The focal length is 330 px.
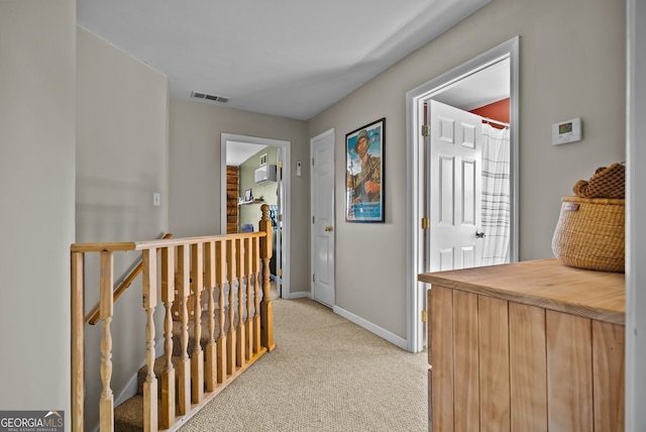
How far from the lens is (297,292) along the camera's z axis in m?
4.36

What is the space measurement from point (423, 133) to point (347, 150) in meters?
1.03

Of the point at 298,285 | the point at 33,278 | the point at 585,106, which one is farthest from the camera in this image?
the point at 298,285

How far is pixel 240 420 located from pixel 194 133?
2.93 meters

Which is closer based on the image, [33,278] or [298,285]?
[33,278]

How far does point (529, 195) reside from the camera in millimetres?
1733

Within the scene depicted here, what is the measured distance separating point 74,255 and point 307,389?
59.9 inches

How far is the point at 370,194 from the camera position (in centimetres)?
310

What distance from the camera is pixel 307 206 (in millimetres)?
4398

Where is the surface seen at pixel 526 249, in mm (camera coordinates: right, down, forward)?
(1089, 181, 1745)

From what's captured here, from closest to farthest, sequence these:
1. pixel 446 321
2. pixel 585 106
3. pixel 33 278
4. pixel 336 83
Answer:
pixel 446 321, pixel 33 278, pixel 585 106, pixel 336 83

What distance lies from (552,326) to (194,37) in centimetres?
267

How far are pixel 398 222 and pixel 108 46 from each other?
2594 millimetres

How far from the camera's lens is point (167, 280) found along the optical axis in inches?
66.2

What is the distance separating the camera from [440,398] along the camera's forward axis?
0.91 metres

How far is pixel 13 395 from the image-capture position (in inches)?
42.5

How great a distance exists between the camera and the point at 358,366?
2.39 m

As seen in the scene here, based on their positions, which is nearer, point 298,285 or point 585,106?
point 585,106

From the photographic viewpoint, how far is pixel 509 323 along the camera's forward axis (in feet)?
2.47

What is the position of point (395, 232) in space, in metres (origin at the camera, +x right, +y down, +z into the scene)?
(0.62, 0.14, 2.82)

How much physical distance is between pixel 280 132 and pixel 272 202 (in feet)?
7.03

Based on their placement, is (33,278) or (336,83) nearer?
(33,278)

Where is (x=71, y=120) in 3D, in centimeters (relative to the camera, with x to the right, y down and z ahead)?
(-108, -41, 140)
